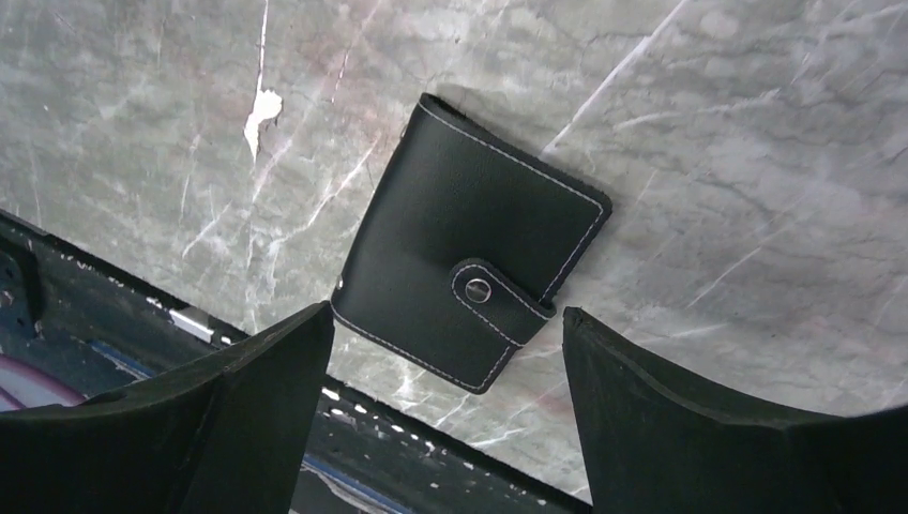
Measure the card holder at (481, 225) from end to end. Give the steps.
True size ≈ 7.9 cm
Opposite edges: (371, 201), (552, 302)
Apparent size = √((552 - 371)² + (302 - 201)²) = 207 px
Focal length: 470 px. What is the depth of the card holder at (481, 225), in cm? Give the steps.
Depth = focal length × true size / apparent size = 470 × 7.9 / 207 = 17.9 cm
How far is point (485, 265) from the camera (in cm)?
17.2
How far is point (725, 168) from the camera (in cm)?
14.9
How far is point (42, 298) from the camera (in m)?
0.303
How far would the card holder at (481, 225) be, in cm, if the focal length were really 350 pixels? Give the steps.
Depth = focal length × true size / apparent size = 350 × 7.9 / 207 = 13.4 cm
